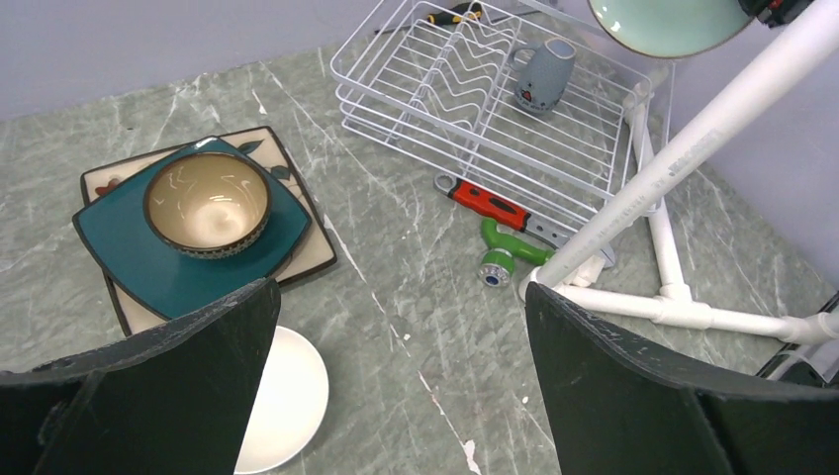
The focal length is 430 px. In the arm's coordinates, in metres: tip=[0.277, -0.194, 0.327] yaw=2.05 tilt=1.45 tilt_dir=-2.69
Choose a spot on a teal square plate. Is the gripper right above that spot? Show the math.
Teal square plate: pixel (173, 281)
Going straight down, the gripper lands at: (346, 426)
Offset right in the picture ≈ -0.179 m
Offset up in the picture ≈ 0.117 m
Picture right, in the arm's axes = (cos(yaw), sin(yaw)) = (cos(2.05), sin(2.05)) = (-0.461, 0.887)
Picture up, in the arm's axes = (-sin(yaw), cos(yaw)) = (-0.887, -0.461)
Move = offset right × picture right + offset up × picture up = -0.179 × (-0.461, 0.887) + 0.117 × (-0.887, -0.461) = (-0.021, -0.213) m
New position = tip + move = (0.277, -0.194) + (-0.021, -0.213) = (0.256, -0.407) m
Length of the move = √((-0.021)² + (-0.213)²) = 0.214 m
Lined up (within 0.02 m)? 0.214 ≥ 0.02, so no
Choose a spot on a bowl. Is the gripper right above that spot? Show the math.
Bowl: pixel (208, 192)
Going straight down, the gripper lands at: (346, 426)
Offset right in the picture ≈ -0.166 m
Offset up in the picture ≈ 0.209 m
Picture right, in the arm's axes = (cos(yaw), sin(yaw)) = (cos(2.05), sin(2.05)) = (-0.461, 0.887)
Picture up, in the arm's axes = (-sin(yaw), cos(yaw)) = (-0.887, -0.461)
Move = offset right × picture right + offset up × picture up = -0.166 × (-0.461, 0.887) + 0.209 × (-0.887, -0.461) = (-0.109, -0.244) m
New position = tip + move = (0.277, -0.194) + (-0.109, -0.244) = (0.168, -0.438) m
Length of the move = √((-0.109)² + (-0.244)²) = 0.267 m
Lined up (within 0.02 m)? 0.267 ≥ 0.02, so no
